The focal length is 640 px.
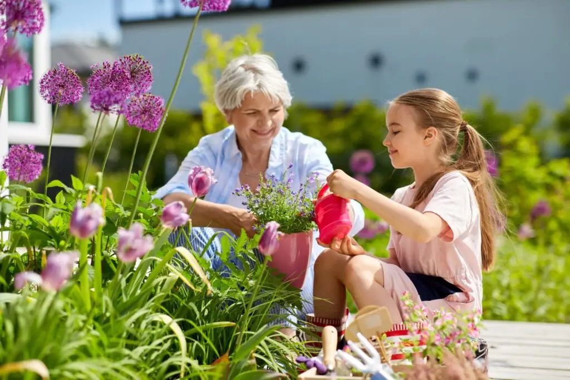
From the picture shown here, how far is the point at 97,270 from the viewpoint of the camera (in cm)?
148

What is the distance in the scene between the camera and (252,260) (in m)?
2.29

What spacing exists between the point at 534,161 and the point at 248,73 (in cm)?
509

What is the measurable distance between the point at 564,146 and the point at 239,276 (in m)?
9.56

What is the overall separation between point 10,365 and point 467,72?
52.5ft

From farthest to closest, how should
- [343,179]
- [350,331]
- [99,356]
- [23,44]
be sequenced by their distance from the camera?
[23,44], [343,179], [350,331], [99,356]

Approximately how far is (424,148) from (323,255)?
524 mm

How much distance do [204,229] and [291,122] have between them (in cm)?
899

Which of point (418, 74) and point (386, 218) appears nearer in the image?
point (386, 218)

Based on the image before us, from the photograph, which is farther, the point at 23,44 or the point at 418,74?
the point at 418,74

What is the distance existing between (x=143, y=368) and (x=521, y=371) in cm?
160

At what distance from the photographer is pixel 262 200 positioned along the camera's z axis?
84.1 inches

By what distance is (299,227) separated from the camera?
7.00 feet

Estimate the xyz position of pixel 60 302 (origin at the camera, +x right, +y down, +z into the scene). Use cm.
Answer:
(-46, 23, 131)

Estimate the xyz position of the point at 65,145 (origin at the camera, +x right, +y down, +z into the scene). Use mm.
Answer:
(-2230, -449, 6461)

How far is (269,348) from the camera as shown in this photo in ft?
6.23

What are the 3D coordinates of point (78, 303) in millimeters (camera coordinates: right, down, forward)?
(-472, 261, 1456)

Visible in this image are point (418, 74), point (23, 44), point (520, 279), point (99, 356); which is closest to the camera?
point (99, 356)

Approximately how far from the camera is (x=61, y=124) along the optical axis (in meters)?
18.6

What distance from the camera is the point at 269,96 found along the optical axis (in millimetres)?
2662

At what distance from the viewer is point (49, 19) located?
20.9 ft

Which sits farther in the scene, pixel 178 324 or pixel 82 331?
pixel 178 324

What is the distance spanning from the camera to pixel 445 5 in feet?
52.6
